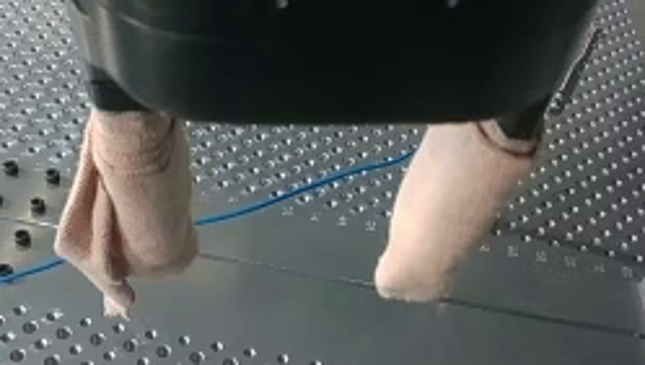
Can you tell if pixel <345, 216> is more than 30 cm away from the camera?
Yes.

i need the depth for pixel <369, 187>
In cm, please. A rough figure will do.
Around 59 cm.

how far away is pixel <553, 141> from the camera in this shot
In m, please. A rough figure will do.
About 0.67 m.

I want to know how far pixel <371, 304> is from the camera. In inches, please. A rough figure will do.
20 in from the camera.

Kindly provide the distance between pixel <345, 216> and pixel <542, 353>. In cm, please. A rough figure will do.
About 16 cm apart.

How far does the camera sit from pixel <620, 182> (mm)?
Maybe 641 mm.

